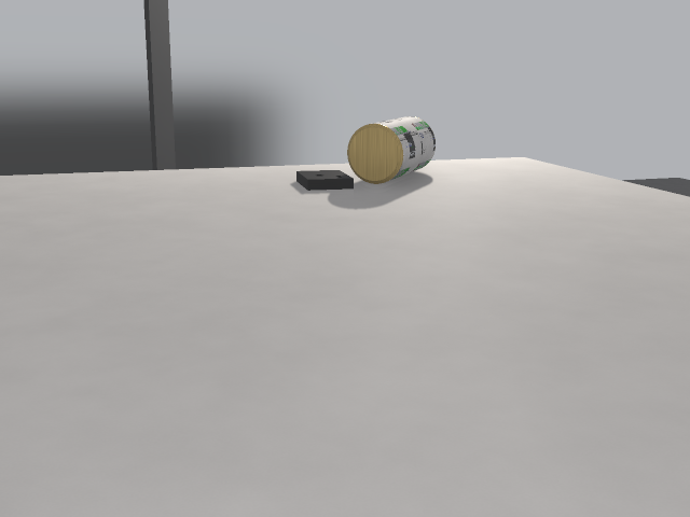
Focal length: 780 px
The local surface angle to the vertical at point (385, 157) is 0 deg.
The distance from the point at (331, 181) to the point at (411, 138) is 4.4 inches.
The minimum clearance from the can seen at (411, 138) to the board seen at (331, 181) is 0.4 inches.
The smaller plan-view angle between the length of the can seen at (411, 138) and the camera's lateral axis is 66 deg.
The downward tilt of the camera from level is 15 deg.
